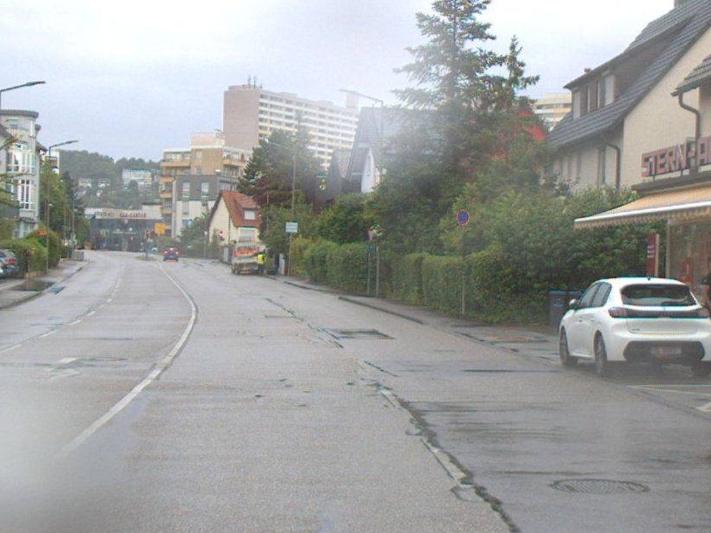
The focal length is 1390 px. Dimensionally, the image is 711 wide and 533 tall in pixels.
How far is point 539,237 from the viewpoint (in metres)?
38.3

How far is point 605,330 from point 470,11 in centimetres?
3788

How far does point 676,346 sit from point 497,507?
1204 cm

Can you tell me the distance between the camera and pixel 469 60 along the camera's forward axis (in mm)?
56647

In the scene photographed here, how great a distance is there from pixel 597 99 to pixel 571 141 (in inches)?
75.2

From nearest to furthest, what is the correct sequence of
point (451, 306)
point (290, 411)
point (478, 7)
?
point (290, 411), point (451, 306), point (478, 7)

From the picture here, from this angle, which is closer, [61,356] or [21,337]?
[61,356]

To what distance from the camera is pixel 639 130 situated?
43364mm

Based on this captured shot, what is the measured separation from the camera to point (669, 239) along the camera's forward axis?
104 feet

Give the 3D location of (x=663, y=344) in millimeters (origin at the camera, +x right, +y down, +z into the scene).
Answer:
(4534, 1107, 20597)

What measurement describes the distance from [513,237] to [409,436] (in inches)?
1002

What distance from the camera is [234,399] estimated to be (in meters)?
16.6

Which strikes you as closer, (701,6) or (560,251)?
(560,251)

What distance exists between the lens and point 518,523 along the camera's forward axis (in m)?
8.53

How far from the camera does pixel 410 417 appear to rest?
1503 centimetres

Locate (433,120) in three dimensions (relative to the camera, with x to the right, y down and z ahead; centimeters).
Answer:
(337, -594, 5969)

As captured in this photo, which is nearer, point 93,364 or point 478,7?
point 93,364

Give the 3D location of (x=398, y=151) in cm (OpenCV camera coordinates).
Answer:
(175, -446, 5712)

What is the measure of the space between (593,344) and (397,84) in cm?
3677

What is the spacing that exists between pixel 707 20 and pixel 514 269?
1104cm

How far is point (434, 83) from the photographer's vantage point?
58269 millimetres

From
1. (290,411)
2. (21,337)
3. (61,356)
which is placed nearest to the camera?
(290,411)

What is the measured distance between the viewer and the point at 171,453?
11.7 meters
